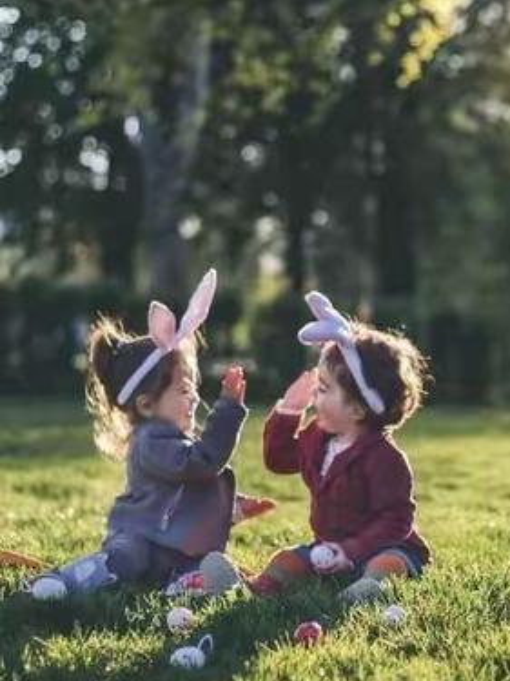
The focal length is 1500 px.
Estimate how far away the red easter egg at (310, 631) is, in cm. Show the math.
Edges: (293, 633), (323, 633)
Physical size ≈ 10.1 cm
Apparent size = 323 − 293 = 30 px
Distance from the camera = focal length × physical size ÷ apparent size = 1500 × 10.1 ÷ 30 = 505.0 cm
